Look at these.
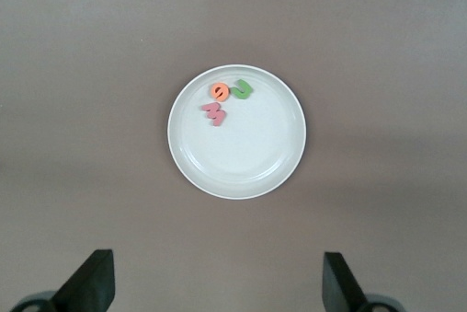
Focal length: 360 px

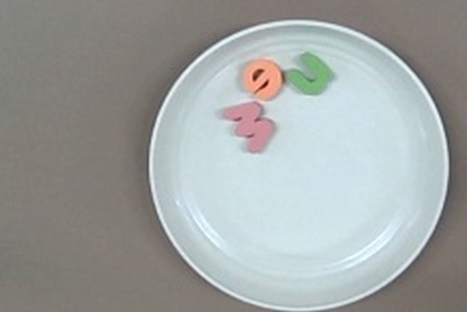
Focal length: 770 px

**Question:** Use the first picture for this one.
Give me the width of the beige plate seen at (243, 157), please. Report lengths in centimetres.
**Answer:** 20.1

